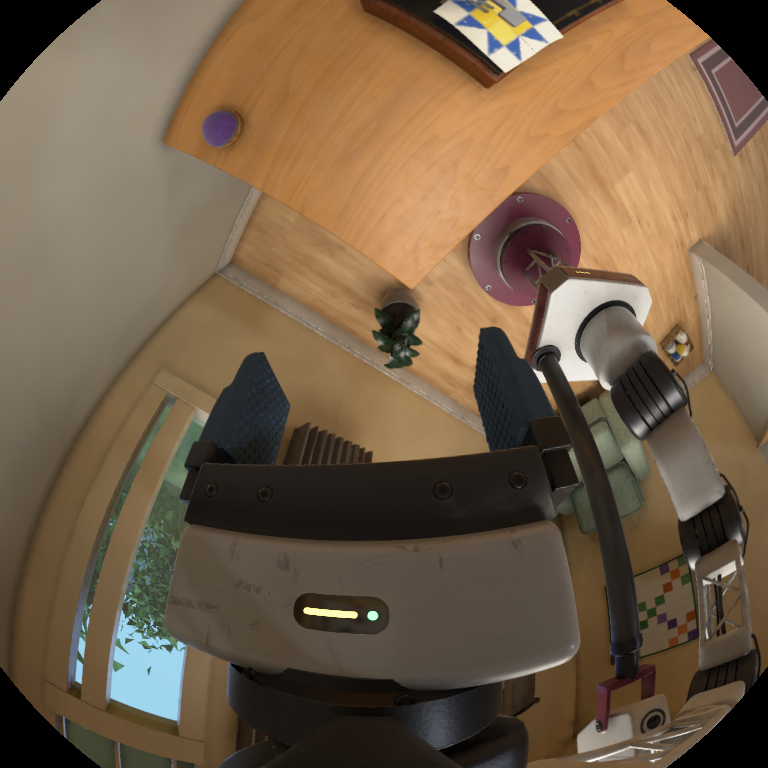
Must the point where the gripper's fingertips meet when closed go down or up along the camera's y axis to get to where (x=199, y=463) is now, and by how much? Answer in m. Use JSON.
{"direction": "down", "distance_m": 0.032}

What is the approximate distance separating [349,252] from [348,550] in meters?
1.315

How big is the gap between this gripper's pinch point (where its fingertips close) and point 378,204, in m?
0.398

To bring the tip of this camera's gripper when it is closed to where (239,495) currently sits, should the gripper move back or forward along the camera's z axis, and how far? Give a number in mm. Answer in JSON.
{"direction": "back", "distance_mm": 67}

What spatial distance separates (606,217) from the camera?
2.957ft

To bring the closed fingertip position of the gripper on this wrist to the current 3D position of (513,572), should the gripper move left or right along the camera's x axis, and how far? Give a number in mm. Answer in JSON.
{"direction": "right", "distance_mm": 30}

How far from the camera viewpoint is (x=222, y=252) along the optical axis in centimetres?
106.7

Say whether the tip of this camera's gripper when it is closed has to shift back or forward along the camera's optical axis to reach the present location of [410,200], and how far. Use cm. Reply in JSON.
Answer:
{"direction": "forward", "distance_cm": 26.8}

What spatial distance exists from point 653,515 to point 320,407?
2.486m

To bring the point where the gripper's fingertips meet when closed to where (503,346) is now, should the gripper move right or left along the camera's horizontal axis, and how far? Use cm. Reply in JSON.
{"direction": "right", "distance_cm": 5.0}

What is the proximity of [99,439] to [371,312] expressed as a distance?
1.281 meters

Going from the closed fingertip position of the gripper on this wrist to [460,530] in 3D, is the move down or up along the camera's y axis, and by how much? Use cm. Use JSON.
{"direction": "down", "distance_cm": 3.7}

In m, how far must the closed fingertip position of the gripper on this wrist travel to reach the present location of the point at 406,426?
1.315

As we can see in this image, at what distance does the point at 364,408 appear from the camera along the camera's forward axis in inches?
51.38

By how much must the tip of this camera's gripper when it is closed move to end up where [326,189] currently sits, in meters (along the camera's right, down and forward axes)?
(-0.089, -0.312, 0.258)

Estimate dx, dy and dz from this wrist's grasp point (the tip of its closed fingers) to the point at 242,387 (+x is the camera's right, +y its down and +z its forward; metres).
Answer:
(-0.052, 0.008, -0.025)

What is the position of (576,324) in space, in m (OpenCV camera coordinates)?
(0.484, -0.150, 0.600)

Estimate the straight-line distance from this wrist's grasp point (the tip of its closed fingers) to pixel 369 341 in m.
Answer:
1.443

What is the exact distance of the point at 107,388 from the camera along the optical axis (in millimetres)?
596

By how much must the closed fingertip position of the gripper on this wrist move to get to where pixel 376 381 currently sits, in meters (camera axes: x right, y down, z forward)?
(-0.033, -0.007, 1.339)
